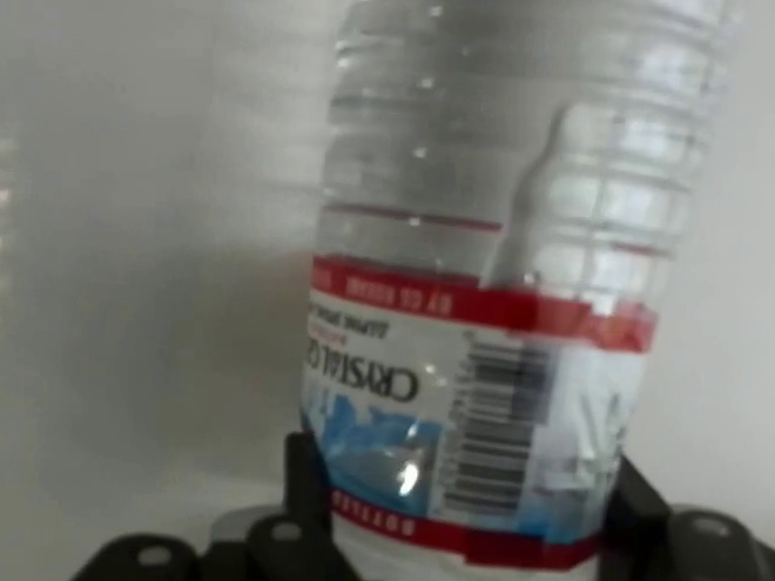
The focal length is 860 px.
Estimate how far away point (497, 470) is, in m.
0.131
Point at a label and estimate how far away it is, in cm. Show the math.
Pixel: (472, 382)
Edges: (303, 394), (620, 447)
Size in the image = sqrt((620 - 303)^2 + (447 - 394)^2) = 321 px
Actual size: about 5.2 cm
Distance = focal length * actual size / size in the image = 860 * 5.2 / 321 = 13.9 cm
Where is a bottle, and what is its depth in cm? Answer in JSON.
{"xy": [530, 88], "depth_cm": 11.9}
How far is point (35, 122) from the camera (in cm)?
17.5
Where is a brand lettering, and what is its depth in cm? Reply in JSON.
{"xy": [368, 376], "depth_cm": 13.6}
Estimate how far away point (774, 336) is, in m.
0.196
